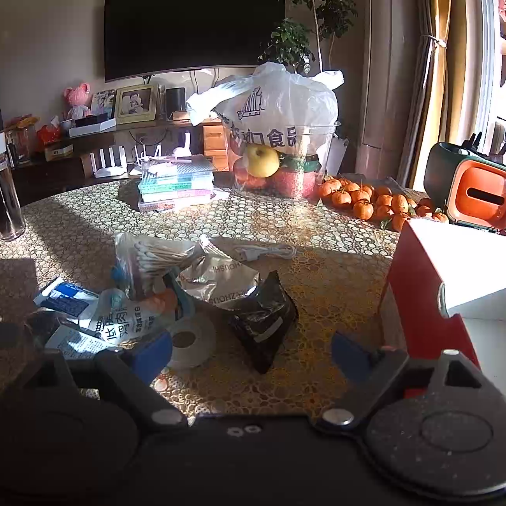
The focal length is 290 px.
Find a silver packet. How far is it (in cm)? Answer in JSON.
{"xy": [217, 282], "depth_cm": 26.5}
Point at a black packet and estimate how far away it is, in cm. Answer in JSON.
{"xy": [264, 323], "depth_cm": 23.0}
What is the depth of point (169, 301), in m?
0.266
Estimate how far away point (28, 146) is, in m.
1.712
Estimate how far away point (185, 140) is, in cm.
159.5
